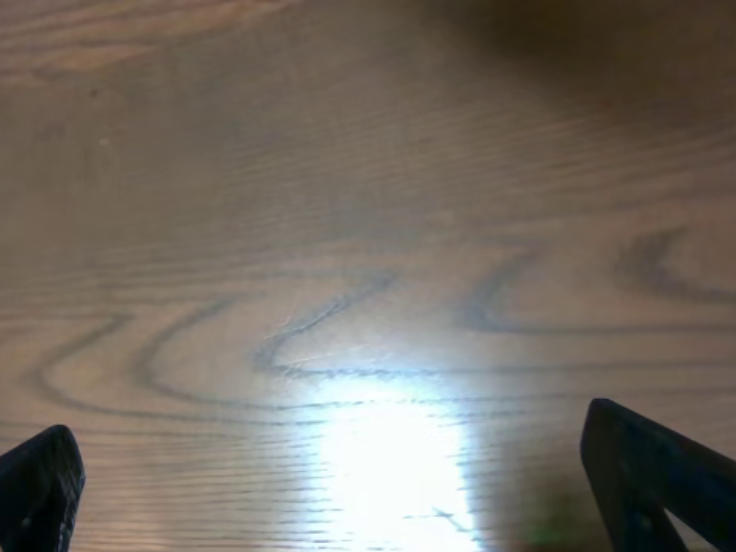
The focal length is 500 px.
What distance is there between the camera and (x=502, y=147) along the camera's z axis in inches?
11.84

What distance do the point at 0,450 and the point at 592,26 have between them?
0.521m

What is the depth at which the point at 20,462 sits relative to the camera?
2.87 inches

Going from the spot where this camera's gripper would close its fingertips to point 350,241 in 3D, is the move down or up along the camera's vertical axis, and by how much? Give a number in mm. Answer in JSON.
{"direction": "up", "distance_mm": 56}

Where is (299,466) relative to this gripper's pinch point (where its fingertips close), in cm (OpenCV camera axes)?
(-3.7, 9.7, 24.5)

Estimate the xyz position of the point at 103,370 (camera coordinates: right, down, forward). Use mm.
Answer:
(-200, 72, 357)

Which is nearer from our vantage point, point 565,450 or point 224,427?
point 565,450

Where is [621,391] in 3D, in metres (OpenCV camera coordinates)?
(0.146, 0.067, 0.303)

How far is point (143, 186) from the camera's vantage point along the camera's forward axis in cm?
33.8

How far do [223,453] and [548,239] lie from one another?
0.852 feet

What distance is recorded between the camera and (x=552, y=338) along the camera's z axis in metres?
0.306

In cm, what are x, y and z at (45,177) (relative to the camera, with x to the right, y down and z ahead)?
(-24.3, -7.5, 34.9)

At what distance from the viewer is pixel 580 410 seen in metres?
0.308

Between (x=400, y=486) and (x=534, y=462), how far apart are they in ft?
0.278

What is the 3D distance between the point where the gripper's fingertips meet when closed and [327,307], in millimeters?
232

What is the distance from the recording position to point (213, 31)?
1.049ft

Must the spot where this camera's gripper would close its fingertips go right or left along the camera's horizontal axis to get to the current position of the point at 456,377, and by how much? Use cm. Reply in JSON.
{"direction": "right", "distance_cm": 6.4}

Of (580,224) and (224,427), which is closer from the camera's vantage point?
(580,224)

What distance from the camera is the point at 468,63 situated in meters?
0.299

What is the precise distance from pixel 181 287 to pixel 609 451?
30.6cm

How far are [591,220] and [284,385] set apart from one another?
21.6 cm

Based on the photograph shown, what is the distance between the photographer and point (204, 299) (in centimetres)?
33.8

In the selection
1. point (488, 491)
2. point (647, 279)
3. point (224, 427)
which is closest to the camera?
point (647, 279)

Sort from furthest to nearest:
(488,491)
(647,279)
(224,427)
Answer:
(224,427)
(488,491)
(647,279)

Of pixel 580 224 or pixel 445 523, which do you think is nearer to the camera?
pixel 580 224

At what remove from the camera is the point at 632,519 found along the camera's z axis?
0.285 feet

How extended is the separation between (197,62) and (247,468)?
283 mm
